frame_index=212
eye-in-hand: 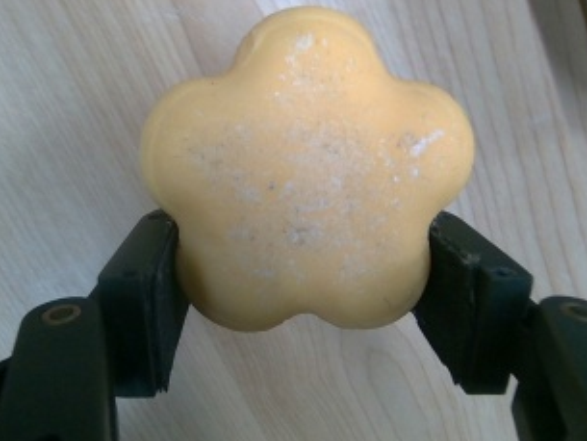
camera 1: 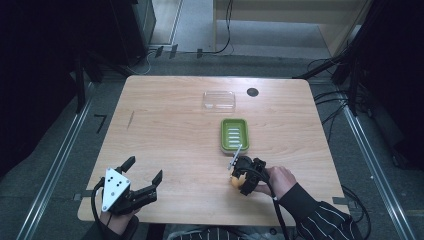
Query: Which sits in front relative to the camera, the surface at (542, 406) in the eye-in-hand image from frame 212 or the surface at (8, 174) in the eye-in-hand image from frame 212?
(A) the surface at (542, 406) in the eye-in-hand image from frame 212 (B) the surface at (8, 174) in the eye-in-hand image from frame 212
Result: (A)
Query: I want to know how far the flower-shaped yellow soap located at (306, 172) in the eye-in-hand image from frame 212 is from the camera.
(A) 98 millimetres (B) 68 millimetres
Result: (B)
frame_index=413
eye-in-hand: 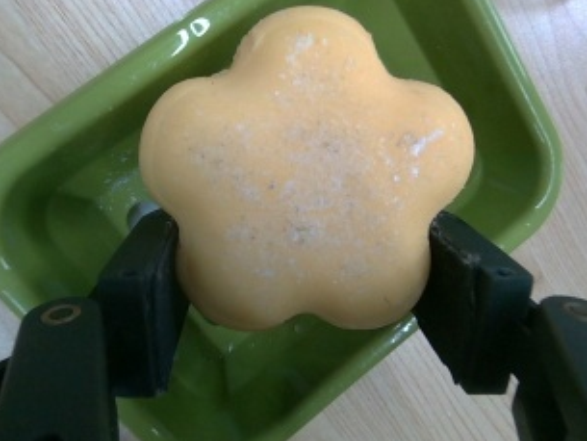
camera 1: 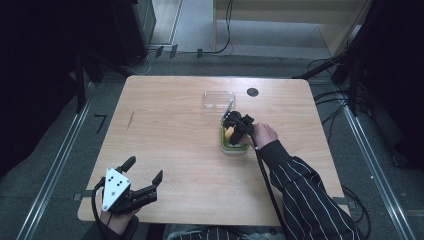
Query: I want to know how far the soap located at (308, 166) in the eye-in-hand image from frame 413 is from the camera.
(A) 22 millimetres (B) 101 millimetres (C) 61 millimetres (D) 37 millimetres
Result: (C)
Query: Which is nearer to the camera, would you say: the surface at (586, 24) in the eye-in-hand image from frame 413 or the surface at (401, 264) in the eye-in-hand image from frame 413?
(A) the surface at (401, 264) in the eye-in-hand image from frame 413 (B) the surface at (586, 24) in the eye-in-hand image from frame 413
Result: (A)
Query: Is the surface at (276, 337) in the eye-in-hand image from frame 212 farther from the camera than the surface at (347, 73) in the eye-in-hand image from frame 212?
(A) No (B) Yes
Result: (B)
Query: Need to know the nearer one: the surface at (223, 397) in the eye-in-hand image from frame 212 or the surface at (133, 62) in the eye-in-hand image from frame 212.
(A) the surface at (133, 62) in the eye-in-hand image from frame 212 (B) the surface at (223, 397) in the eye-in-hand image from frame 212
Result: (A)
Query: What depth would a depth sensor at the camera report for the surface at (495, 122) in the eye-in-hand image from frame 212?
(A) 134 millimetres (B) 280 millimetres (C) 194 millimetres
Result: (A)
